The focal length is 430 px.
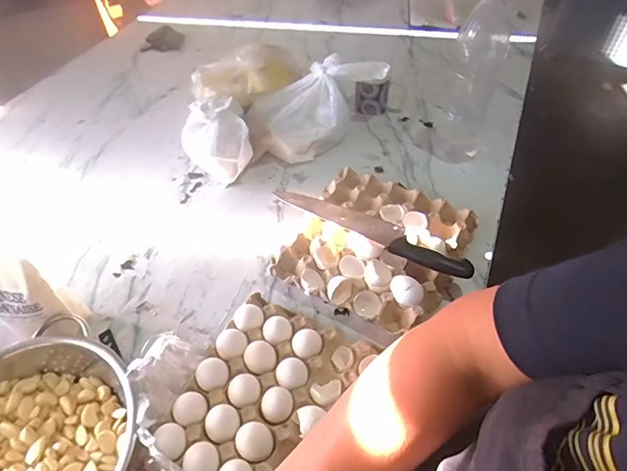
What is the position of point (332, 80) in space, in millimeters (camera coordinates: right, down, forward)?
(39, -317, 886)

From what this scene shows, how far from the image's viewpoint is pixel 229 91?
0.936 metres

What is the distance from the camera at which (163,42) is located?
4.358ft

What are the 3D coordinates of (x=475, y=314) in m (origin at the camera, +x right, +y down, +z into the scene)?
(0.111, 0.054, 0.298)

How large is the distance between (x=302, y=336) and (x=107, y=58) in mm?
1041

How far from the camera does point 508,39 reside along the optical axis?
1.086 m

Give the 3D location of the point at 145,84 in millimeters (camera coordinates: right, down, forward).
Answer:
(-445, -400, 1146)

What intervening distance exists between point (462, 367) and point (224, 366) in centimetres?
36.0

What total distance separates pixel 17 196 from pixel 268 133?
570 millimetres

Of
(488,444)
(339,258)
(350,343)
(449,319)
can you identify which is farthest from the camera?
(339,258)

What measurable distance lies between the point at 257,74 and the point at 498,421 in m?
0.860

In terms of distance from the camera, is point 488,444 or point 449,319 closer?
point 488,444

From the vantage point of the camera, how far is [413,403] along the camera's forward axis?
0.996ft

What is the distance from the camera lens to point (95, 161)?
1.008 metres

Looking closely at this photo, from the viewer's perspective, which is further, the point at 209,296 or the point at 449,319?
the point at 209,296

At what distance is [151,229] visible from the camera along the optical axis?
0.829 metres

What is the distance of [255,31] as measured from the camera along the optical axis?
4.133ft

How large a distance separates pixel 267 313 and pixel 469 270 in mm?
309

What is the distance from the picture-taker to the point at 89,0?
213.7 centimetres

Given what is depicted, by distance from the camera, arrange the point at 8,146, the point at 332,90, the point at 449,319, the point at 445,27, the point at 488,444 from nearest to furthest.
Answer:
the point at 488,444 → the point at 449,319 → the point at 332,90 → the point at 8,146 → the point at 445,27

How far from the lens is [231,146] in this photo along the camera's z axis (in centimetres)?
83.4

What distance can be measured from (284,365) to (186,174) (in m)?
0.495
